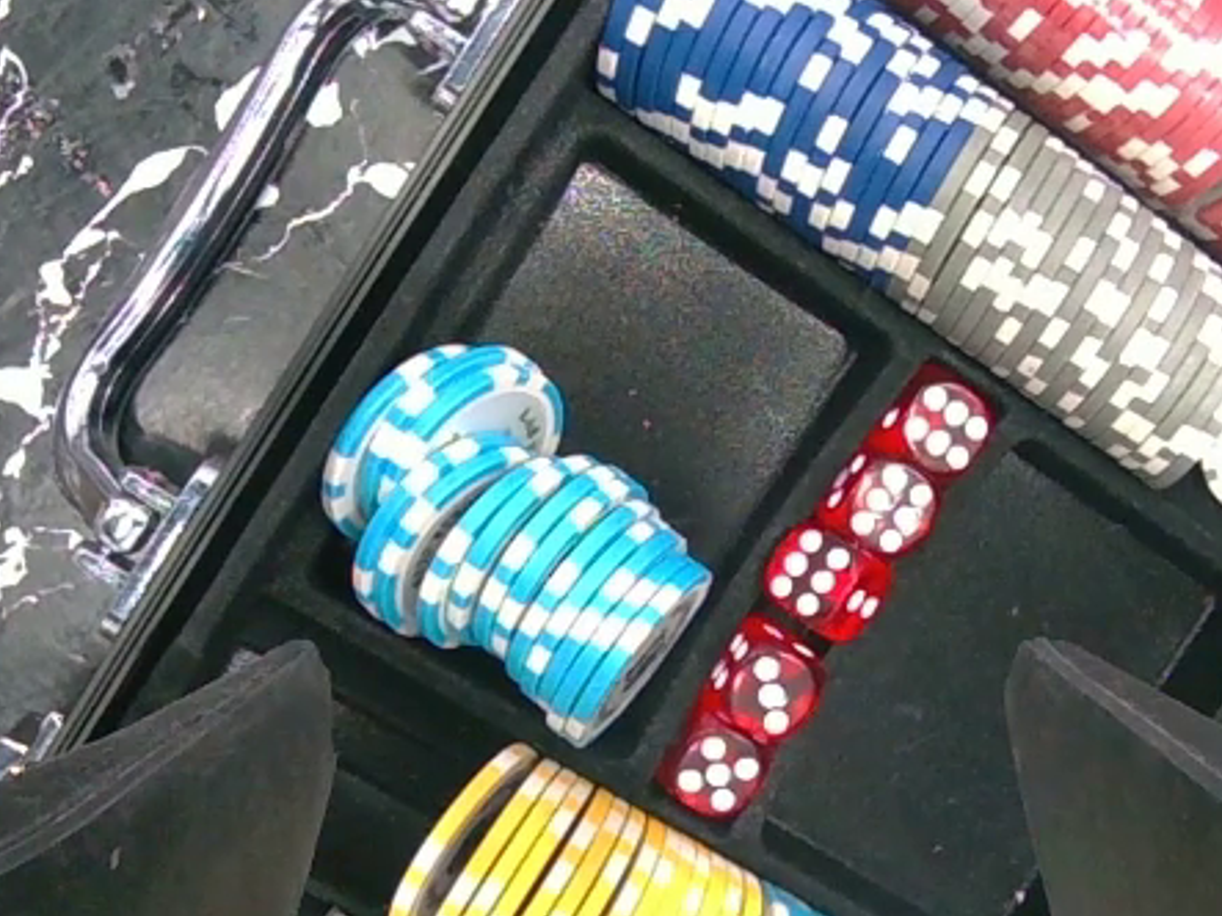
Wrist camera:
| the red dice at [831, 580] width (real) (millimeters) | 22 |
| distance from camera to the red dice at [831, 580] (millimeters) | 221 |
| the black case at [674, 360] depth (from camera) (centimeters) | 23.2 |
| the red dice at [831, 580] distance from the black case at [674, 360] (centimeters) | 5.2 |
